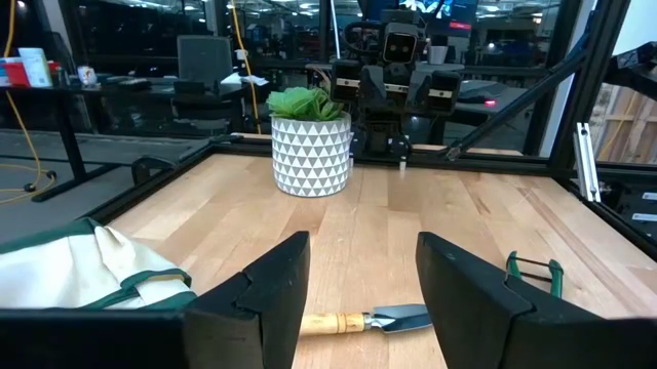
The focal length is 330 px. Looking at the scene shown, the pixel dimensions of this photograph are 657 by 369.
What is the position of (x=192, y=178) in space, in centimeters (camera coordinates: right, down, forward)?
(-25.8, -1.7, 61.5)

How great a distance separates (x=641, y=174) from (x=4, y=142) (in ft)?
15.494

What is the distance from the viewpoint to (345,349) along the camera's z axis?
28.4 centimetres

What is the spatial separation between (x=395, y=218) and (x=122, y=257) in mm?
352

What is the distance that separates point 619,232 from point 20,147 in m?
4.408

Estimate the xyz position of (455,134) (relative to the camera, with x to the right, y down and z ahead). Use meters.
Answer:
(0.430, -0.185, 1.152)

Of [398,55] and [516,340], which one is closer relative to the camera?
[516,340]

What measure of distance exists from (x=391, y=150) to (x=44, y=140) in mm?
4132

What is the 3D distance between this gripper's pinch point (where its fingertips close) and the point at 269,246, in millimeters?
328

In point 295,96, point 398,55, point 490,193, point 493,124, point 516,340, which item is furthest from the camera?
point 493,124

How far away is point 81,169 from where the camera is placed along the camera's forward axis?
8.502 feet

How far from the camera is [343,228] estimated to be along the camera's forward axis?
1.541 feet

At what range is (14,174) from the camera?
2.645m

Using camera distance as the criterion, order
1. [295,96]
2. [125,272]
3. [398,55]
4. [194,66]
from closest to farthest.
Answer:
1. [125,272]
2. [398,55]
3. [295,96]
4. [194,66]

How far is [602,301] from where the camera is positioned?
347 millimetres

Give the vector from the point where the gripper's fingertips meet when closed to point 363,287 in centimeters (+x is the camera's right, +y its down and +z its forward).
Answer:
(2.5, 8.8, 24.7)

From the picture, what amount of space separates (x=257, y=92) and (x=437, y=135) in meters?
1.688

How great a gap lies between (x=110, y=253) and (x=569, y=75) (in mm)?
754

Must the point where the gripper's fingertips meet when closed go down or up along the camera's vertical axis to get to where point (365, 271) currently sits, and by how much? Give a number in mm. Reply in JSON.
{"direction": "down", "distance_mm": 77}

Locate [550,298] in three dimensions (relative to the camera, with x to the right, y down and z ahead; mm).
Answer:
(42, 21, 63)

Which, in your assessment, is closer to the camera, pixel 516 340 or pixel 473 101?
pixel 516 340

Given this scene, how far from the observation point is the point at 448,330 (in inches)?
3.26

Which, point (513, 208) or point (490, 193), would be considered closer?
point (513, 208)

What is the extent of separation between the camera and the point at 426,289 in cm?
9.6

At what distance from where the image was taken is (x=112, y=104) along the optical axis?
3.510 metres

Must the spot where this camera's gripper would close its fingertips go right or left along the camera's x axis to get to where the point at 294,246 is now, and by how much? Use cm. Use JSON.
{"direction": "left", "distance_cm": 2.1}

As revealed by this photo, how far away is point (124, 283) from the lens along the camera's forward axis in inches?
9.82
